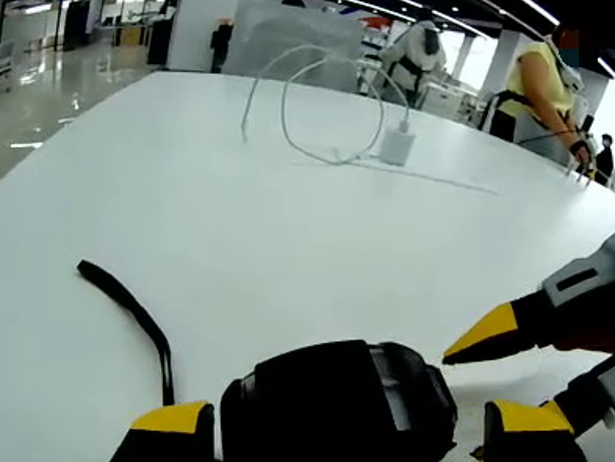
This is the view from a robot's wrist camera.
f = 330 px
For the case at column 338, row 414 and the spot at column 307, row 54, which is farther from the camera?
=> spot at column 307, row 54
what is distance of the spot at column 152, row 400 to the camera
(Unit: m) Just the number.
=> 0.146
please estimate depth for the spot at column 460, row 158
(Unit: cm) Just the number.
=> 67.7
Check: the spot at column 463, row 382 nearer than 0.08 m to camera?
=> no
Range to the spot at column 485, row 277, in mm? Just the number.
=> 302
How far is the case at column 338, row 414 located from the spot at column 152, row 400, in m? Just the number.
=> 0.119
